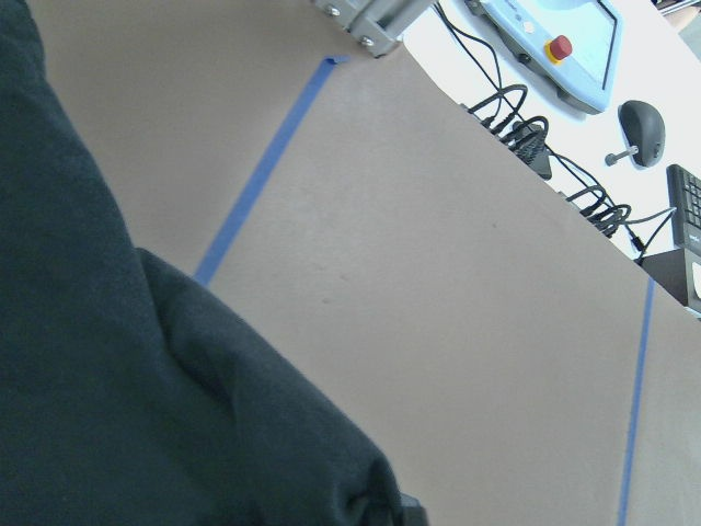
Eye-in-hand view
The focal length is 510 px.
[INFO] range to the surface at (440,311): 367 mm
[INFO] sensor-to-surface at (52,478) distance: 191 mm
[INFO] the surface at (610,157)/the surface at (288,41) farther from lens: the surface at (610,157)
